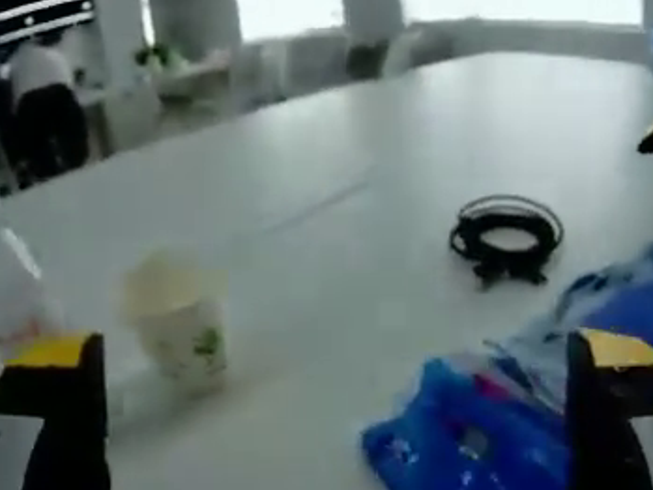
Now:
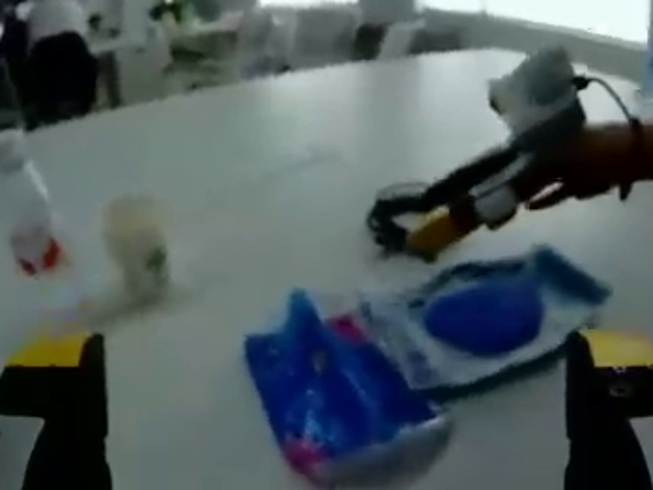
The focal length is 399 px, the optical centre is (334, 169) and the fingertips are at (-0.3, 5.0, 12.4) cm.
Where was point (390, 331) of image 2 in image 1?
[545, 381]
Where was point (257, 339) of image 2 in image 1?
[377, 431]
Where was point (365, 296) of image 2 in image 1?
[494, 342]
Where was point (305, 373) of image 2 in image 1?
[457, 462]
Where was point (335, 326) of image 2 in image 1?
[481, 391]
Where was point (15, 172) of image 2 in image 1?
out of view
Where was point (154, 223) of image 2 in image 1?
[203, 294]
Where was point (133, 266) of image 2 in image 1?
[176, 355]
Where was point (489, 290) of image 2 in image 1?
[620, 304]
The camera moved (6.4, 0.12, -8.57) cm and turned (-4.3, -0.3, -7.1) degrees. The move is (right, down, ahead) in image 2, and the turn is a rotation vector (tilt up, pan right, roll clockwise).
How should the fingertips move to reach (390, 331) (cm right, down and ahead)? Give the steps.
Match in image 1: (545, 381)
Lens distortion: too large to triangulate
Depth by eye ≈ 27.1 cm
Right of the camera ≈ 4.1 cm
Down from the camera ≈ 11.8 cm
From the fingertips = (right, down, depth) - fingertips = (4.1, 11.8, 27.1) - (-0.3, 5.0, 12.4) = (4.4, 6.8, 14.7) cm
Is that point where the fingertips would close? no
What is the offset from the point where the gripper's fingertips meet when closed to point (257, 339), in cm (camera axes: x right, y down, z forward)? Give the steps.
Match in image 1: (377, 431)
Lens distortion: too large to triangulate
Depth by eye ≈ 27.5 cm
Right of the camera ≈ -5.8 cm
Down from the camera ≈ 12.7 cm
From the fingertips = (right, down, depth) - fingertips = (-5.8, 12.7, 27.5) - (-0.3, 5.0, 12.4) = (-5.5, 7.7, 15.1) cm
Is that point where the fingertips would close? no
